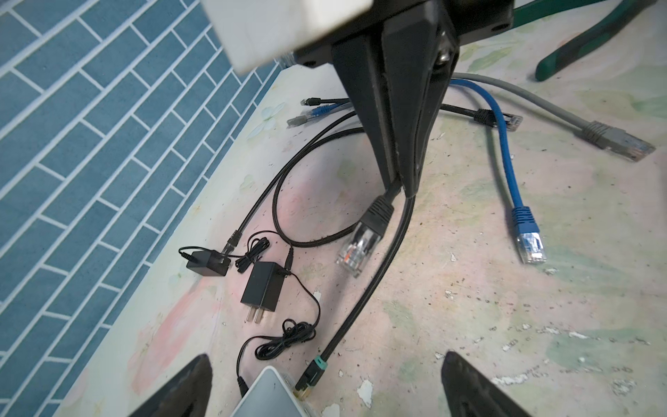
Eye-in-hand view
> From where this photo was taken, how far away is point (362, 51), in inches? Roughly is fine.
Estimated at 4 inches.
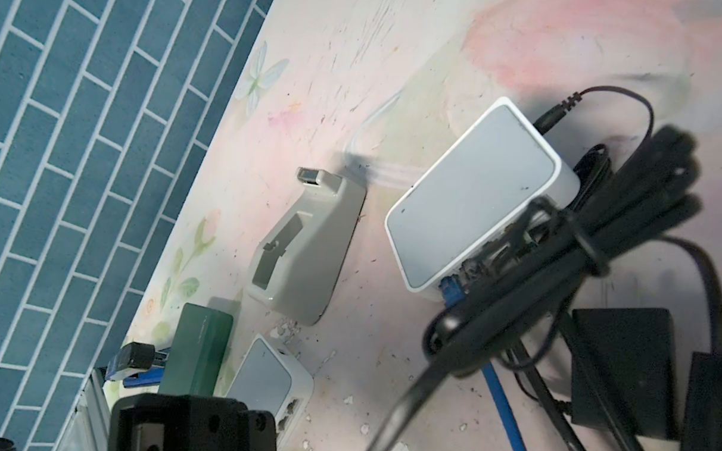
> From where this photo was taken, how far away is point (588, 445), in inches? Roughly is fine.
Estimated at 7 inches.
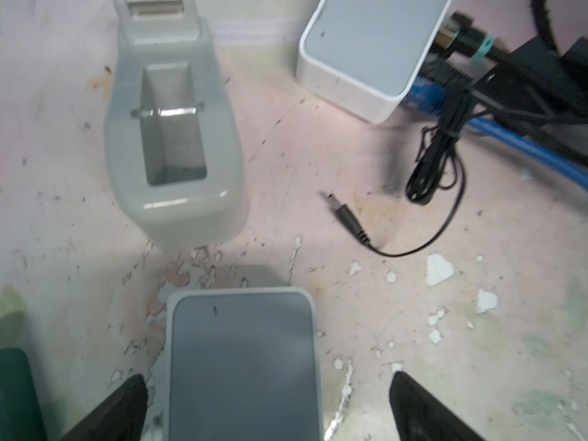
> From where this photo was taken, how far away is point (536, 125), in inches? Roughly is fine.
Estimated at 7 inches.
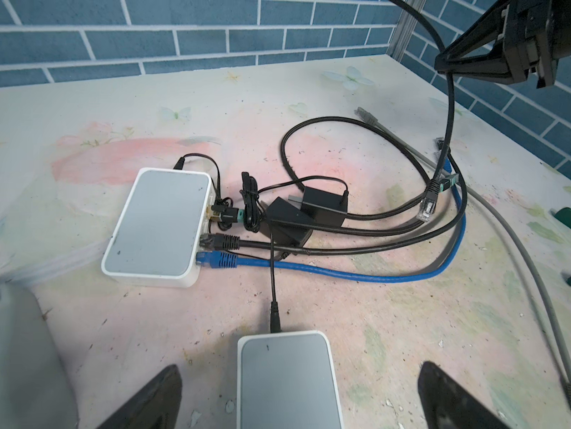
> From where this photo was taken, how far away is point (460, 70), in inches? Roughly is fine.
Estimated at 11 inches.
